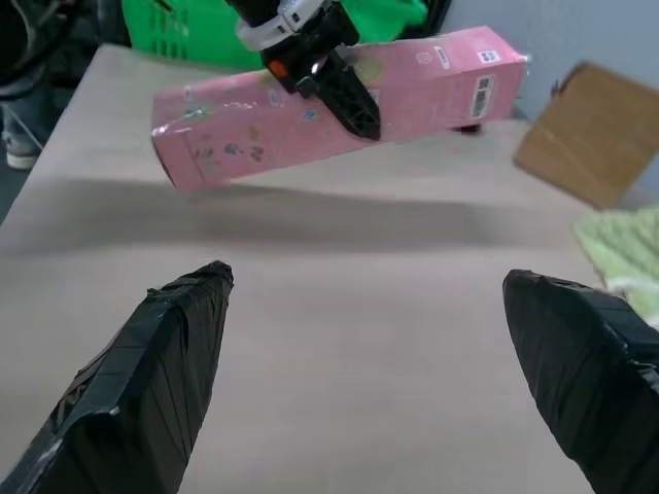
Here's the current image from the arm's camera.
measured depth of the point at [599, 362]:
6.5 cm
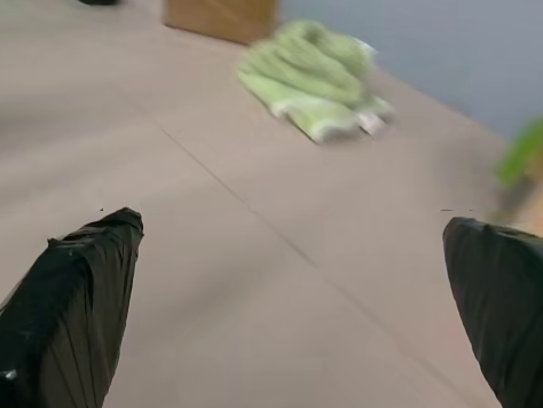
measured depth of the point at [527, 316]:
7.3 cm
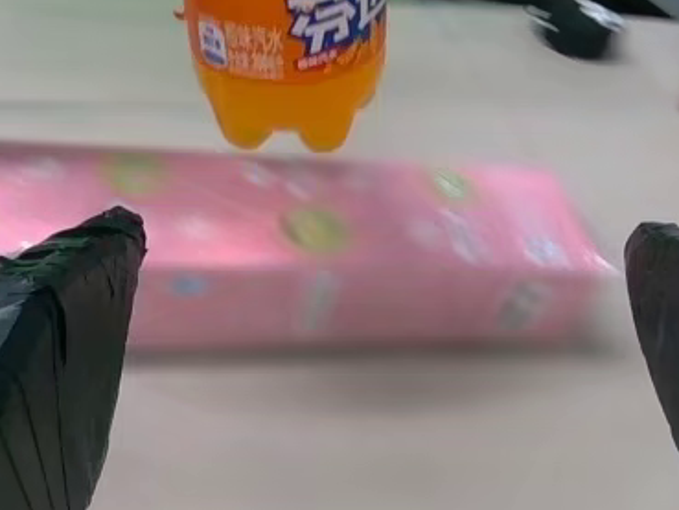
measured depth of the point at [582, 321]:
32.4 cm
